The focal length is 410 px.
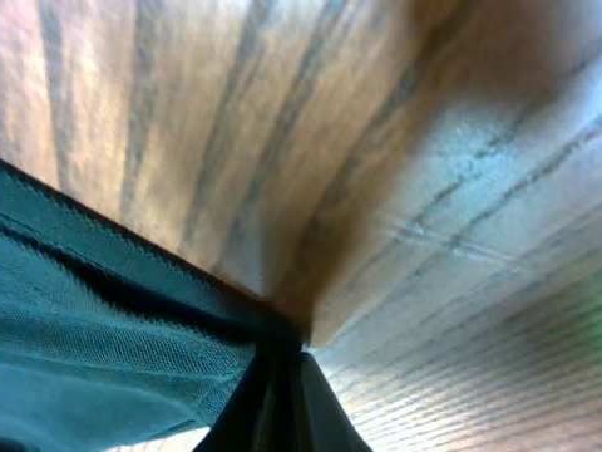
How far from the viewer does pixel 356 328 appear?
8.4cm

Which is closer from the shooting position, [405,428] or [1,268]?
[1,268]

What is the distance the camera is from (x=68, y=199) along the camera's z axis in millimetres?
70

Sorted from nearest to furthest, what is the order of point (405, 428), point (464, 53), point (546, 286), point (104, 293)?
point (464, 53)
point (546, 286)
point (104, 293)
point (405, 428)

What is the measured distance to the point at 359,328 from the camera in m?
0.084

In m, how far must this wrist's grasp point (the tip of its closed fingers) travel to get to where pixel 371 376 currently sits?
0.022

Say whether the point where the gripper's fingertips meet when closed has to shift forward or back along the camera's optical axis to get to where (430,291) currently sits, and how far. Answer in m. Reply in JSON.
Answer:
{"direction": "back", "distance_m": 0.024}

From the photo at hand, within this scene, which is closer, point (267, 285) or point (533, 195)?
point (533, 195)

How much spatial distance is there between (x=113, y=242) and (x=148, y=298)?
0.057 ft

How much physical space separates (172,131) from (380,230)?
1.32 inches

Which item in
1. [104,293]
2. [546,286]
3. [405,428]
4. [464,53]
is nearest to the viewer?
[464,53]

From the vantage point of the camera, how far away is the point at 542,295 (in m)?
0.067

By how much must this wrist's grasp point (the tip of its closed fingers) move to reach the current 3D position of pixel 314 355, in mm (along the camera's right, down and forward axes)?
(8, -4, 2)

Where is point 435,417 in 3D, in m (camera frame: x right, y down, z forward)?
(0.036, 0.052, 0.111)

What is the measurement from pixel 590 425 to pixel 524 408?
0.051ft

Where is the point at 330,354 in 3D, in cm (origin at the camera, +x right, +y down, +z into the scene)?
(0.7, 3.0, 9.5)

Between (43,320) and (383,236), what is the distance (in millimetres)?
93

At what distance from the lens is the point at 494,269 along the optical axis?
6.4cm

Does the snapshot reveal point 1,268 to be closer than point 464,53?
No

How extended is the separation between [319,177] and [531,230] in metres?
0.030

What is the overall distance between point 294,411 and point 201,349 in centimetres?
3.7

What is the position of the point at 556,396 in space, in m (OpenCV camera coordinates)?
(0.055, 0.037, 0.091)

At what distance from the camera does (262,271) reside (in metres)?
0.076

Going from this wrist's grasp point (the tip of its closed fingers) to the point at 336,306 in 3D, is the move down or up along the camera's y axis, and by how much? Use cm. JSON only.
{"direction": "up", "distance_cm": 1.9}

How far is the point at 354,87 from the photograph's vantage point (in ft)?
0.151

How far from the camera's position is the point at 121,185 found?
6.5cm

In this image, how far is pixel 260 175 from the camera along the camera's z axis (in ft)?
0.191
